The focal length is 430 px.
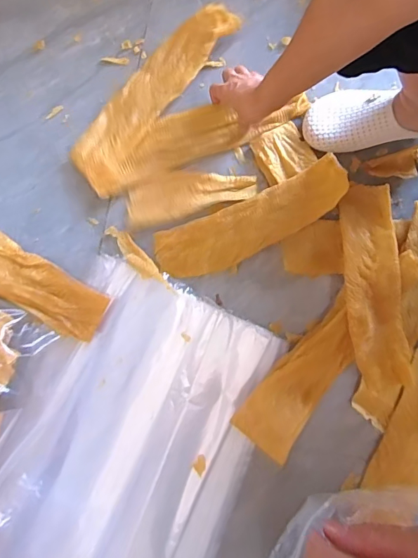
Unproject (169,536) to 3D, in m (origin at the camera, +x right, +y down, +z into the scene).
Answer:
(-0.045, 0.302, 0.627)

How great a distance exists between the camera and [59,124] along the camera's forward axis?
25.41 inches

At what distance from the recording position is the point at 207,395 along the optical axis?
0.62 m

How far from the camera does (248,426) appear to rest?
1.934 ft

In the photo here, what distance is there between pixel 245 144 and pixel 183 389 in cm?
35.6

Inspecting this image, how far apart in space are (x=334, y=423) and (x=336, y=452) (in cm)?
3.6

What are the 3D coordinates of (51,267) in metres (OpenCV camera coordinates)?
(-0.225, -0.029, 0.648)

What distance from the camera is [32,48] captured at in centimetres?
64.5

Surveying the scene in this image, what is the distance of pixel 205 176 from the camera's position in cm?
63.4

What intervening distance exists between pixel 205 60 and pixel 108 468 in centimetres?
58.3

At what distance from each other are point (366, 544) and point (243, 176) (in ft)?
1.55

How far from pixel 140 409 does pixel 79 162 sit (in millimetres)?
354

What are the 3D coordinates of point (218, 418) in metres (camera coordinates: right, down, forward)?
(0.017, 0.169, 0.627)

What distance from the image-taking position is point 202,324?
0.63 metres

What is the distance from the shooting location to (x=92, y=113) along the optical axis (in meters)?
0.65

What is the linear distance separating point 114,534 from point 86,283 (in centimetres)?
30.9

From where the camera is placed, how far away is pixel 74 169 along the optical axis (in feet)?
2.13

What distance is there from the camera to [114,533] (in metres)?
0.62
